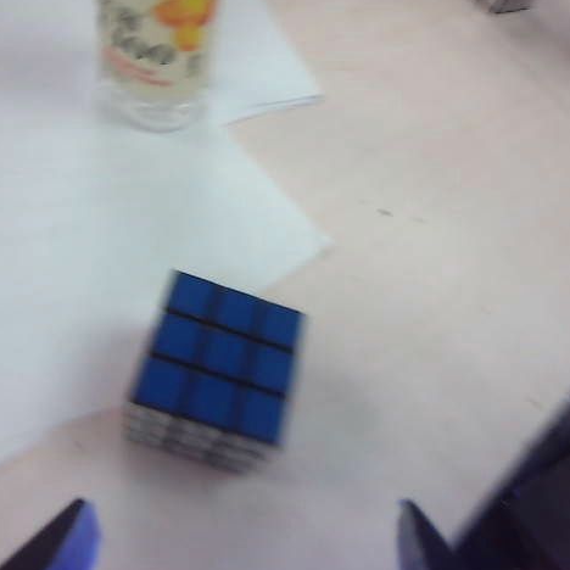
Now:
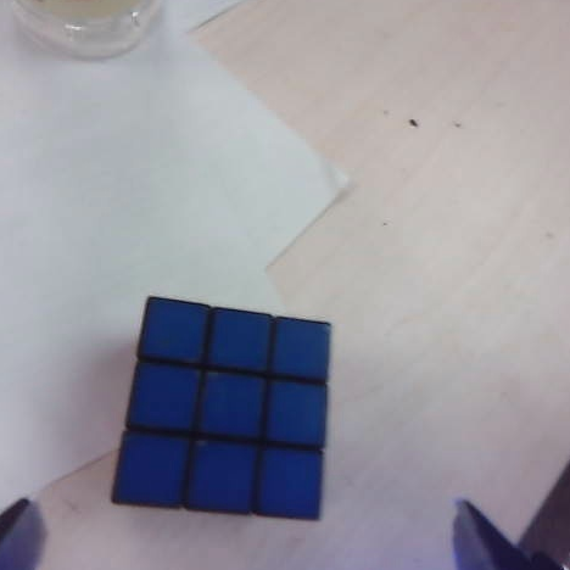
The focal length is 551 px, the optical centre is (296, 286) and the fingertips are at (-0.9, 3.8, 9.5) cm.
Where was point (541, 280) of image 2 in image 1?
[475, 342]
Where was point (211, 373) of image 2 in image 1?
[214, 330]
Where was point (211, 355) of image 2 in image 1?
[216, 317]
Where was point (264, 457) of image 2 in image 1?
[243, 393]
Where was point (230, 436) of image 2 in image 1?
[221, 374]
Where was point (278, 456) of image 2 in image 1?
[253, 394]
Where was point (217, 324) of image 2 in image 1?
[224, 299]
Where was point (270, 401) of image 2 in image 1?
[252, 356]
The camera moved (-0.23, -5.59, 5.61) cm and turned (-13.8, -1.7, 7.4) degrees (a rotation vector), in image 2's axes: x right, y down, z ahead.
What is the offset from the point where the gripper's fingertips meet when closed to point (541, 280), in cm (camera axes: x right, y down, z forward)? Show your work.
In image 1: (475, 342)
Lens distortion: small
With the camera's turn undone = (475, 342) rotated by (13.8, 1.7, -7.4) degrees = (492, 184)
Parallax in y = 184 - 280 = -96 px
Pixels from centre = 184 - 286 = -102 px
Depth = (focal length * move down - pixels from centre * move ahead) / parallax = (551 * (-5.59) - (-102) * 5.61) / (-96) = (-3080.09 - (-572.22)) / (-96) = -2507.87 / (-96) = 26.1 cm
Right of the camera = (x - centre x) * depth / focal length = (541 - 296) * 26.1 / 551 = 11.6 cm
Down from the camera = (y - centre y) * depth / focal length = (280 - 286) * 26.1 / 551 = -0.3 cm
From the fingertips = (right, down, depth) - fingertips = (11.6, -0.3, 26.1) - (-0.9, 3.8, 9.5) = (12.5, -4.1, 16.6) cm
Between the fingers? no
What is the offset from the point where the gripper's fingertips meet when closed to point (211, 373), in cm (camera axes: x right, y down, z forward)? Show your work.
In image 1: (214, 330)
Lens distortion: small
With the camera's turn undone = (214, 330) rotated by (13.8, 1.7, -7.4) degrees = (228, 206)
Parallax in y = 206 - 373 = -167 px
Pixels from centre = 206 - 286 = -80 px
Depth = (focal length * move down - pixels from centre * move ahead) / parallax = (551 * (-5.59) - (-80) * 5.61) / (-167) = (-3080.09 - (-448.8)) / (-167) = -2631.29 / (-167) = 15.8 cm
Right of the camera = (x - centre x) * depth / focal length = (211 - 296) * 15.8 / 551 = -2.4 cm
Down from the camera = (y - centre y) * depth / focal length = (373 - 286) * 15.8 / 551 = 2.5 cm
From the fingertips = (right, down, depth) - fingertips = (-2.4, 2.5, 15.8) - (-0.9, 3.8, 9.5) = (-1.5, -1.3, 6.3) cm
Between the fingers? no
